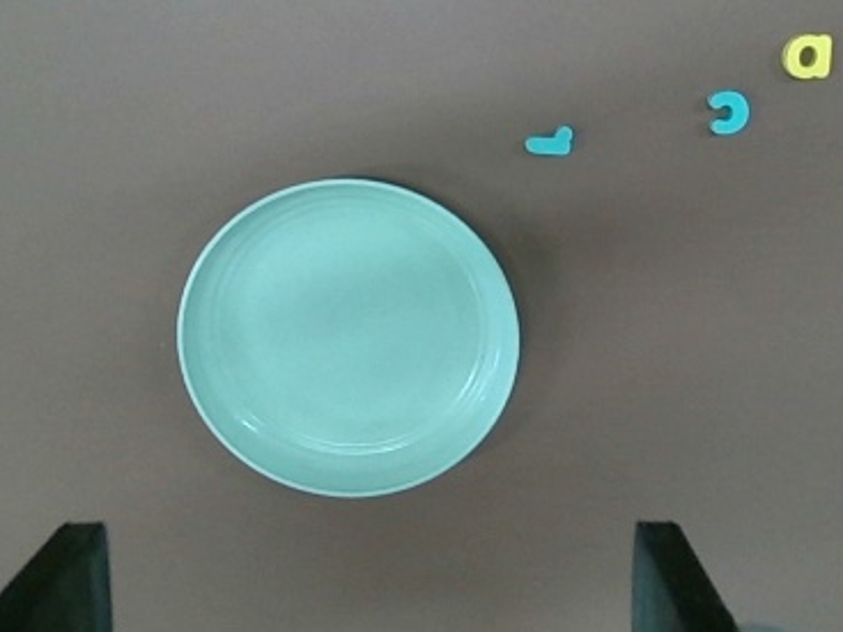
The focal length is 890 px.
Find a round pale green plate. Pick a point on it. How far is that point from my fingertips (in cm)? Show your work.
Where the fingertips would meet: at (374, 541), depth ≈ 16.4 cm
Round pale green plate: at (347, 322), depth ≈ 53.7 cm
Forward = object depth − fingertip depth = 53.7 − 16.4 = 37.3 cm
Right of the fingertips ≈ -3.9 cm
Down from the fingertips ≈ 0.9 cm
Total distance = √(forward² + right² + down²) = √(37.3² + (-3.9)² + 0.9²) = 37.5 cm
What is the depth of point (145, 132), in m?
0.512
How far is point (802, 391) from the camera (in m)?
0.553
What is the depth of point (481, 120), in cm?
51.2
